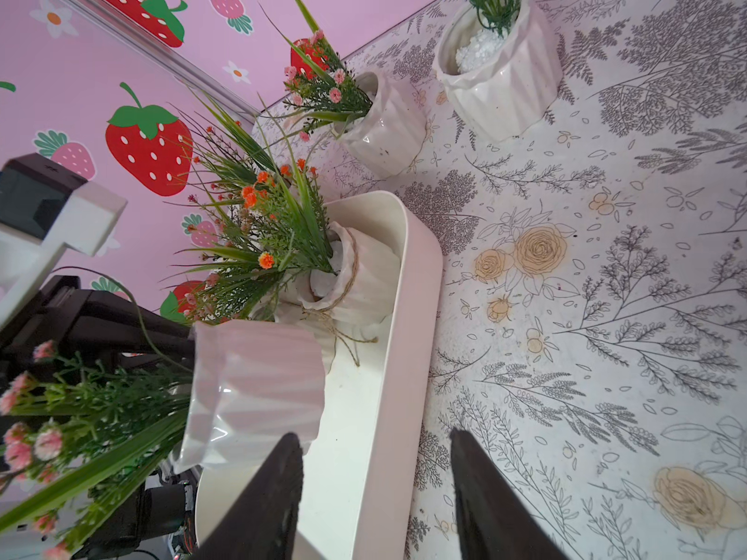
1. Work out the vector from the gripper's fingertips to the potted gypsophila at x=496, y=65, giving x, y, z in inches along the camera axes x forward, y left, z up.
(5.8, -3.7, 7.9)
